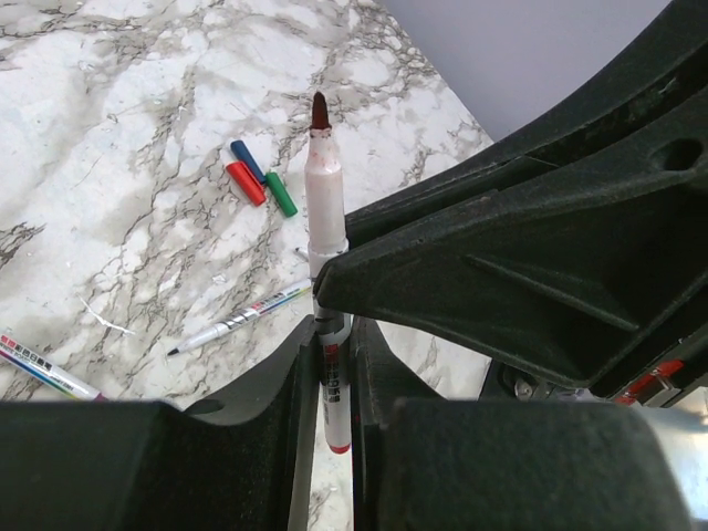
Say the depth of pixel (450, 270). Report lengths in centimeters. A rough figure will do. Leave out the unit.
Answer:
11
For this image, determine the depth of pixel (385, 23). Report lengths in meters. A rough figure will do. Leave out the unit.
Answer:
0.60
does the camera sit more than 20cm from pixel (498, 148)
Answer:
No
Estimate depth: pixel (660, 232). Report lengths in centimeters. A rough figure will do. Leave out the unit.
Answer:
10
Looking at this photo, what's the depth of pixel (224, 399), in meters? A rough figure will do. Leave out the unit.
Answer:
0.08
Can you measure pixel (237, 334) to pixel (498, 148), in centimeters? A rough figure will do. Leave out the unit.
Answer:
26
